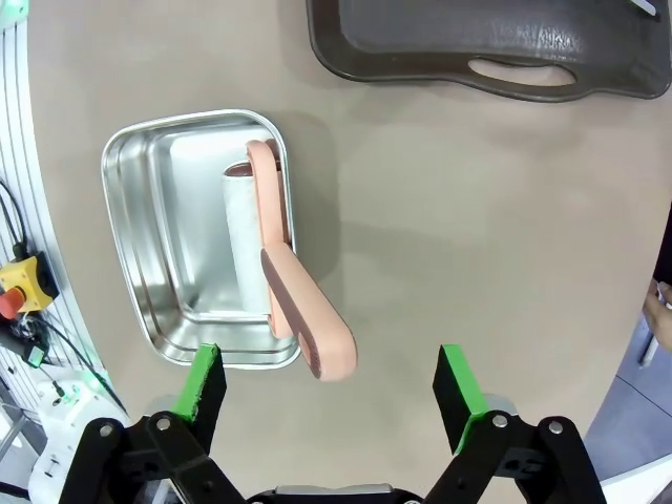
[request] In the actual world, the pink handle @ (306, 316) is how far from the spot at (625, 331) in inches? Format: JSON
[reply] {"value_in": 14.6}
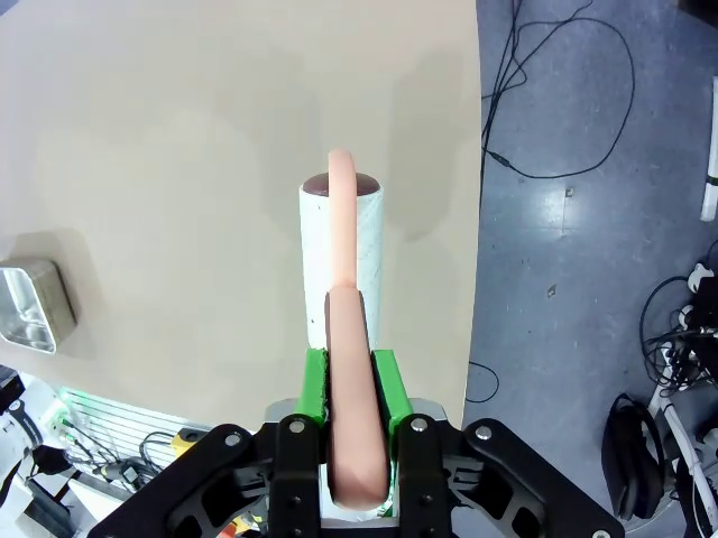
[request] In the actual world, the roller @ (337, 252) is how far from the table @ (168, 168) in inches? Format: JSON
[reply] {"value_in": 10.4}
